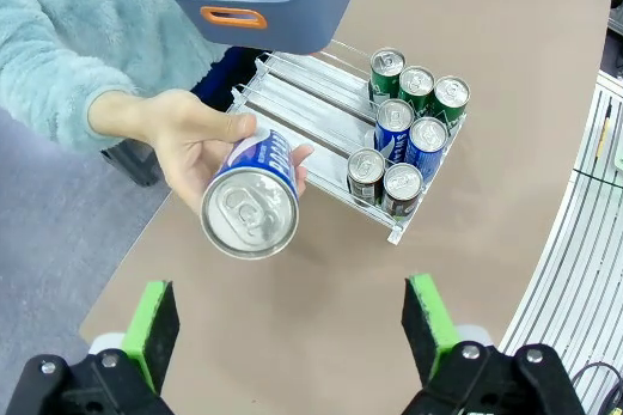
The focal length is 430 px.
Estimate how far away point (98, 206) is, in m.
1.773
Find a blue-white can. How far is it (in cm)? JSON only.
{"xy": [428, 135], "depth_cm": 55.3}
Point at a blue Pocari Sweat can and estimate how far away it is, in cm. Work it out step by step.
Location: (394, 113)
Opposite edges: (375, 126), (408, 133)
Apparent size = sqrt((408 - 375)**2 + (133 - 126)**2) = 34 px
Physical size ~ 4.6 cm
Distance = focal length * physical size / apparent size = 430 * 4.6 / 34 = 58.2 cm
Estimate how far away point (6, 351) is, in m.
1.530
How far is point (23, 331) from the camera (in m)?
1.563
